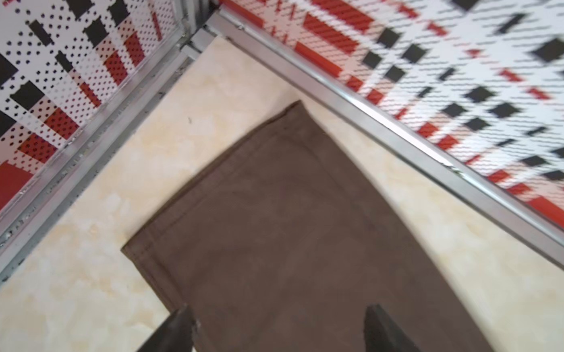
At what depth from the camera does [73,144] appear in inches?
11.59

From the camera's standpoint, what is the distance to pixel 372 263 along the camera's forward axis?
11.10 inches

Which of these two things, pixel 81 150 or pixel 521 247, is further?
pixel 521 247

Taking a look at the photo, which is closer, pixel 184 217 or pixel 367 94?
pixel 184 217

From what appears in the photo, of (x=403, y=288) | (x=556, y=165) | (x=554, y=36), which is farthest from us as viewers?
(x=556, y=165)

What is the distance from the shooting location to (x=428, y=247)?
300 millimetres

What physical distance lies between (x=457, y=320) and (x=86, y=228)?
0.367 meters

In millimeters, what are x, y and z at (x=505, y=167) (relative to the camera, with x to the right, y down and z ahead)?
(284, -11, 350)

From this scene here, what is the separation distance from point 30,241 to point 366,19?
377mm

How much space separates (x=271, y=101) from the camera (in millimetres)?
305

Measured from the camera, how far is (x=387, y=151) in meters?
0.320

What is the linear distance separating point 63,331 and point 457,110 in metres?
0.431

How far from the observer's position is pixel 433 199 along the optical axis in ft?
1.039

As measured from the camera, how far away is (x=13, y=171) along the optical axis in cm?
25.3

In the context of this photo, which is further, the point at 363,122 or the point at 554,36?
the point at 363,122

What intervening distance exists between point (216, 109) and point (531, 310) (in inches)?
15.80

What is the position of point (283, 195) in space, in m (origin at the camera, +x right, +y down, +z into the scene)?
(0.001, 0.018, 0.280)

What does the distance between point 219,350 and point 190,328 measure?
16.3 centimetres

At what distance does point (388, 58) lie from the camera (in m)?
0.301

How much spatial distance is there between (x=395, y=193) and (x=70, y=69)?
350mm

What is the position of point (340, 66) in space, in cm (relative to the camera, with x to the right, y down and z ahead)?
(7.3, -13.0, 34.0)

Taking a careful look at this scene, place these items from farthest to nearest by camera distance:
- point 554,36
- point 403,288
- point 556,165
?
1. point 556,165
2. point 403,288
3. point 554,36

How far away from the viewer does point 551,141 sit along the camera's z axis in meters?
0.290
